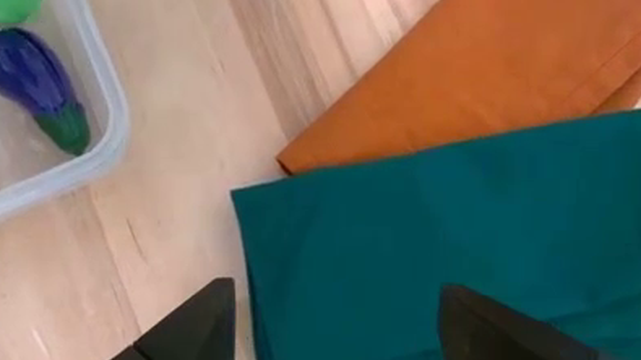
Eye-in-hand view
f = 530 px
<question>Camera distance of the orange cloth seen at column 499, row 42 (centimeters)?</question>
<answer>31.2 centimeters</answer>
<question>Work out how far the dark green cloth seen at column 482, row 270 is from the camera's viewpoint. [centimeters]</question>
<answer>27.4 centimeters</answer>
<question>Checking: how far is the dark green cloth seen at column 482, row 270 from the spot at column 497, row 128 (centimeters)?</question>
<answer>8.1 centimeters</answer>
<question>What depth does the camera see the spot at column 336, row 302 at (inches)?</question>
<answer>10.1 inches</answer>
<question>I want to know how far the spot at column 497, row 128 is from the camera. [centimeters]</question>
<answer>30.2 centimeters</answer>
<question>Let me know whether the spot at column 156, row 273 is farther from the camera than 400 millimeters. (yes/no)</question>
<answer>no</answer>
